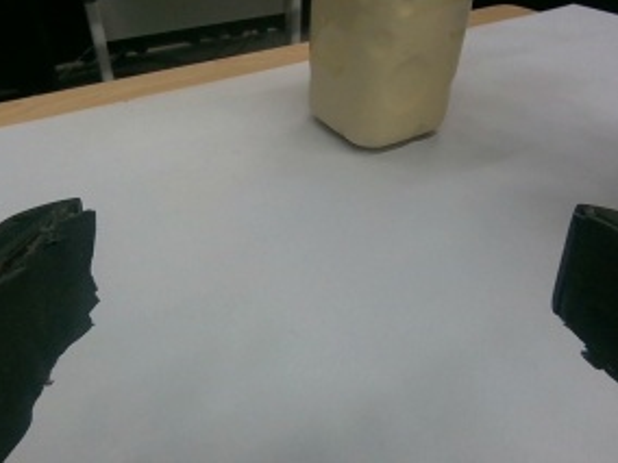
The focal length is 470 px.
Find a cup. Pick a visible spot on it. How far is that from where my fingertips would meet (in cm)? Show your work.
Where the fingertips would meet: at (318, 233), depth ~ 11.4 cm
Cup: at (388, 27), depth ~ 27.4 cm
Ahead = object depth - fingertip depth = 27.4 - 11.4 = 16.0 cm
Right of the fingertips ~ 5.4 cm
Down from the fingertips ~ -11.0 cm
Straight-line distance = sqrt(ahead**2 + right**2 + down**2) = sqrt(16.0**2 + 5.4**2 + (-11.0)**2) = 20.2 cm
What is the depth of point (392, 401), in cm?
18.5
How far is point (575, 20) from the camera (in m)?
0.571
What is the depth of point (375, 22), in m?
0.274
